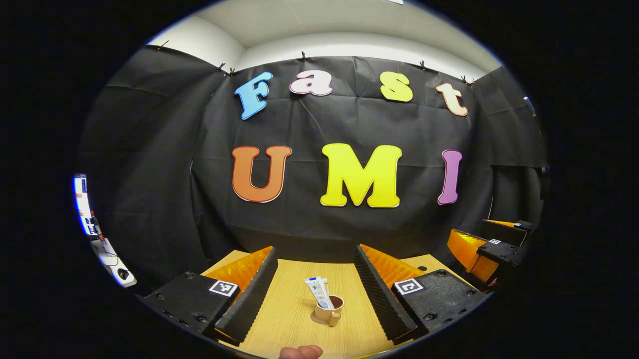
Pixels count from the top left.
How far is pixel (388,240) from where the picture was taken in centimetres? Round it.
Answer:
Approx. 65 centimeters.
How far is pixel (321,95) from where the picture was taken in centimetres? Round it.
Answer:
Approx. 66 centimeters.
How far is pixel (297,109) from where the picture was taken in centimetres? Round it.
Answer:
Approx. 67 centimeters.
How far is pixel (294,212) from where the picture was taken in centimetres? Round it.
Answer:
Approx. 65 centimeters.
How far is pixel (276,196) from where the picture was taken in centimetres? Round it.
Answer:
Approx. 66 centimeters.
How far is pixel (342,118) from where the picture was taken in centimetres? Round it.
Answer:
Approx. 65 centimeters.
